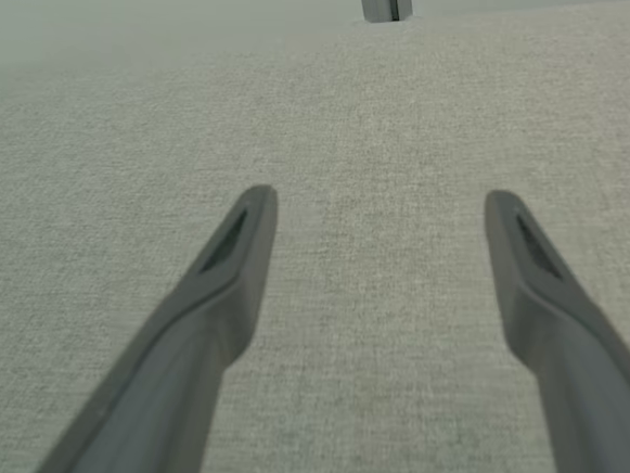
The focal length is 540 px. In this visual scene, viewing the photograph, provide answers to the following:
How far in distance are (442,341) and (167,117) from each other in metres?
0.21

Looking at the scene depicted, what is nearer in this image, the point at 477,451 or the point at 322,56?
the point at 477,451

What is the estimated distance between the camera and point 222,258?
0.305 feet

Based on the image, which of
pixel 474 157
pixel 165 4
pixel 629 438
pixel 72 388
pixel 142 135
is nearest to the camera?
pixel 629 438

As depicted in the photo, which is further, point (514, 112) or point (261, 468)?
point (514, 112)

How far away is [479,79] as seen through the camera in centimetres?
27.1

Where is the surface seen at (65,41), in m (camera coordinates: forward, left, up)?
(0.774, 0.352, 0.277)

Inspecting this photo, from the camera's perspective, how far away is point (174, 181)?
0.26 meters

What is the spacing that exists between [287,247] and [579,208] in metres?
0.11

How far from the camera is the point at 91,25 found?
0.75 meters

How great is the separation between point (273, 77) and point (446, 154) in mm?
139

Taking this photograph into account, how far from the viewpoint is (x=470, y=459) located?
143 millimetres

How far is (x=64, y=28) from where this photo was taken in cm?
76.2

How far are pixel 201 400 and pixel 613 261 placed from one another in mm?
149

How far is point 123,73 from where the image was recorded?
1.255 ft

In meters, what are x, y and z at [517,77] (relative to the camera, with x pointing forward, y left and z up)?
(0.265, -0.108, 0.084)

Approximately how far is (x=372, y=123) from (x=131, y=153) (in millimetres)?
125

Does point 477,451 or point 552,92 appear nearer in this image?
point 477,451

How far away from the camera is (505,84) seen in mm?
262

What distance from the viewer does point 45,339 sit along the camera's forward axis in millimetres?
206

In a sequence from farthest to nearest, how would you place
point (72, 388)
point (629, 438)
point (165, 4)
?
point (165, 4) > point (72, 388) > point (629, 438)

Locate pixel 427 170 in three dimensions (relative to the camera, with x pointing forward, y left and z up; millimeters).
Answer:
(224, -49, 28)

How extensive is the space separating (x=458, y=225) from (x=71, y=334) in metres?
0.14
